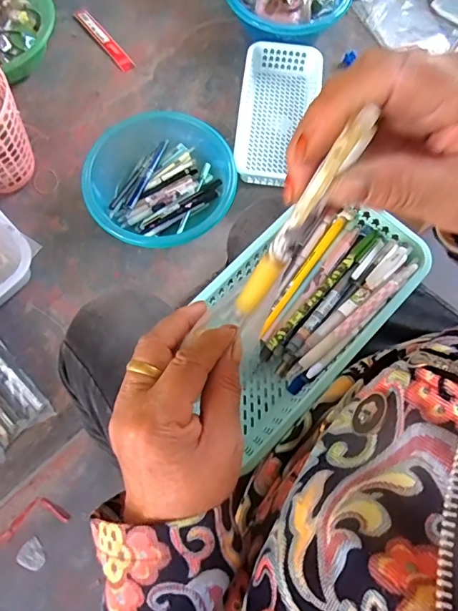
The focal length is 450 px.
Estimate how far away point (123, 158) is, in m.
0.661
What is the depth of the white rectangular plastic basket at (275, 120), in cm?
76.9
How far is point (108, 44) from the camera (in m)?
0.840
